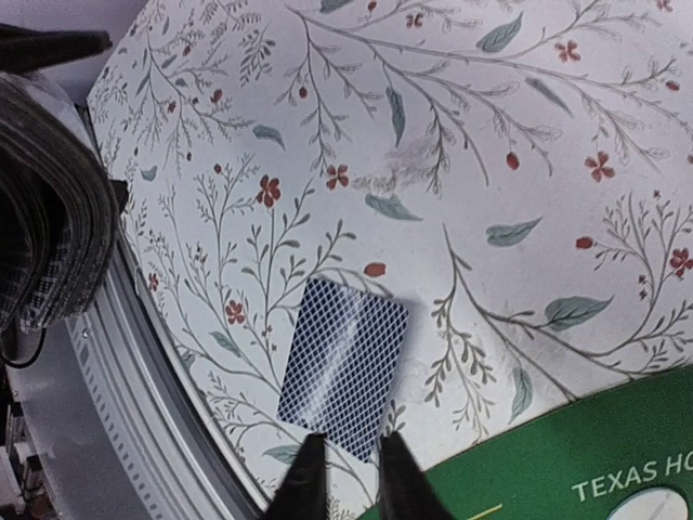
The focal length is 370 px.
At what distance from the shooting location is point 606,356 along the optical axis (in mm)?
130

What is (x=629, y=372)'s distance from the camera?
0.125 m

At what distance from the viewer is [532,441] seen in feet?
0.461

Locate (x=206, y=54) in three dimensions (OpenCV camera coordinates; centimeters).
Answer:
(-11.6, -16.6, 25.6)

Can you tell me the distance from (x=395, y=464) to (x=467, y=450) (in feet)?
0.339

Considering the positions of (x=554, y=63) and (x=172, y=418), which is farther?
(x=172, y=418)

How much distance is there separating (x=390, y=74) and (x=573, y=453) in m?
0.212

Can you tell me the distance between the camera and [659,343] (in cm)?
11.9

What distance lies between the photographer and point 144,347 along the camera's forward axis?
27.0cm

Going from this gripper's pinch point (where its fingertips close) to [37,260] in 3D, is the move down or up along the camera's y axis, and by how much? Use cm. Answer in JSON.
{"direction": "up", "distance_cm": 5.2}

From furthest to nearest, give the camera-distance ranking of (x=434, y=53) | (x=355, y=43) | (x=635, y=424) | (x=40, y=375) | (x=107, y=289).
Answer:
(x=40, y=375) → (x=107, y=289) → (x=355, y=43) → (x=434, y=53) → (x=635, y=424)

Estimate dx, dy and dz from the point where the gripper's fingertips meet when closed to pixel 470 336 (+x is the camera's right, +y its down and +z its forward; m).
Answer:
(0.054, -0.017, 0.066)

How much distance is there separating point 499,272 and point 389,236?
0.056 meters

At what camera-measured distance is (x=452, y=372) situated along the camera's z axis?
6.36 inches

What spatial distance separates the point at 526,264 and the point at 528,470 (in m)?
0.098

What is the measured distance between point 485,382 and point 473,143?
0.112 meters

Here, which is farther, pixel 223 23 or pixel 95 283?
pixel 223 23

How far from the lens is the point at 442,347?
0.164m

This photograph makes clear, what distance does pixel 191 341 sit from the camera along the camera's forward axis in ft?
0.780

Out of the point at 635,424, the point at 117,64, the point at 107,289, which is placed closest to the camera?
the point at 635,424

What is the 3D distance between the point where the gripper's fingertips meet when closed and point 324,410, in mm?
101

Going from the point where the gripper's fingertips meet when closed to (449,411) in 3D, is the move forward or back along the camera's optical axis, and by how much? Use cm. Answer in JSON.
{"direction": "forward", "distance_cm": 6.7}

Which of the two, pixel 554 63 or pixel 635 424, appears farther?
pixel 554 63

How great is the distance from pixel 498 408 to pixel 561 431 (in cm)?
3.3

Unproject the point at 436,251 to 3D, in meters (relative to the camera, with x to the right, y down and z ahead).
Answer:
(0.041, -0.003, 0.169)

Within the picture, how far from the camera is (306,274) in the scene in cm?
19.9

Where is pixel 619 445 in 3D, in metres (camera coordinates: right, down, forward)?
(0.123, 0.085, 0.121)
